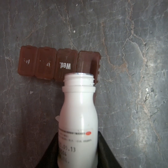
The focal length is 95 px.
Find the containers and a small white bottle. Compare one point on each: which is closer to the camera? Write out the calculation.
Containers: at (37, 62), depth ~ 12.9 cm
Small white bottle: at (79, 108), depth ~ 7.1 cm
Comparison: 7.1 < 12.9
Closer to the camera: small white bottle
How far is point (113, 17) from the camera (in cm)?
13.3
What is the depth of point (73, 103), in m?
0.073
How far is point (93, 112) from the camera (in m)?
0.075
